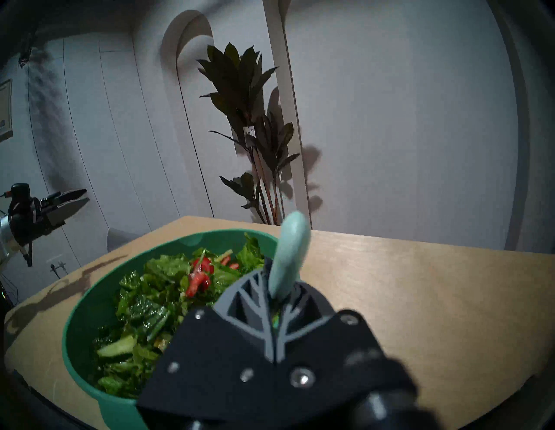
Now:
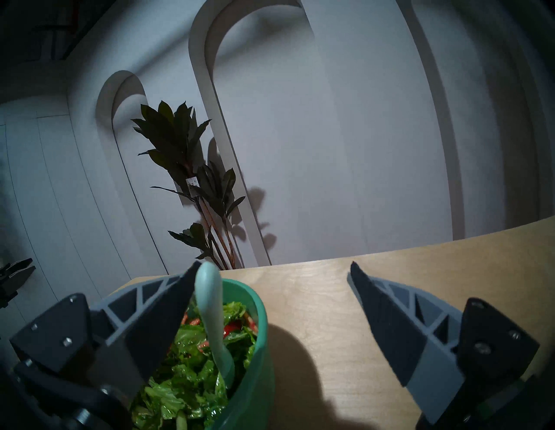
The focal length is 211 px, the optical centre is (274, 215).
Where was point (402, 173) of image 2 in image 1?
[474, 162]
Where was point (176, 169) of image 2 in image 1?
[235, 115]
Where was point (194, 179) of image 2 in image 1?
[252, 128]
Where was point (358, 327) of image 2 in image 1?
[403, 315]
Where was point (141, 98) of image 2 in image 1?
[208, 39]
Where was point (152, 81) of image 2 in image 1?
[221, 22]
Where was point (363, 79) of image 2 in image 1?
[450, 50]
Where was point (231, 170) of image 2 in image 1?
[289, 124]
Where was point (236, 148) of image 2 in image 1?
[298, 101]
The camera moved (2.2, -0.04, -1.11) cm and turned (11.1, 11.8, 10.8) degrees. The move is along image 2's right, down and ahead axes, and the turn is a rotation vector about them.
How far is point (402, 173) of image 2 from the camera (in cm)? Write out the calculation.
Match in image 1: (474, 162)
Lens distortion: too large to triangulate
Depth ≈ 110.4 cm
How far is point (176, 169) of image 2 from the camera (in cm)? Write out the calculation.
Match in image 1: (235, 115)
Lens distortion: small
With the camera's turn undone = (235, 115) rotated by (-11.1, -11.8, -10.8) degrees = (177, 169)
Disparity in x = 177 - 176 = 1 px, too small to triangulate
Depth ≈ 128.7 cm
